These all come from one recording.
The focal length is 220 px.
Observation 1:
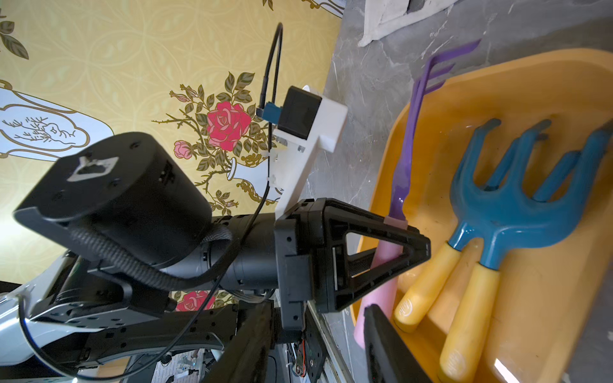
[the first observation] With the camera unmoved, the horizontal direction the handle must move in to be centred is left.
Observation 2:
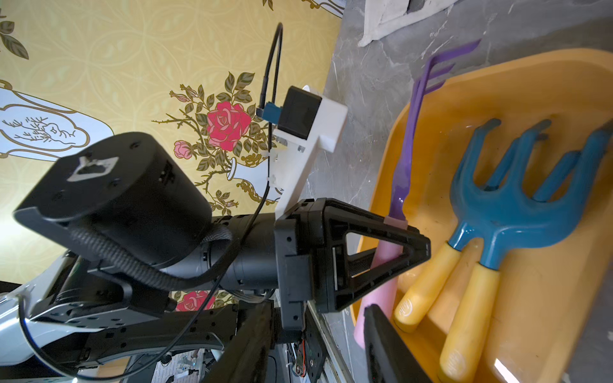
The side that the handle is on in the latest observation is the right.
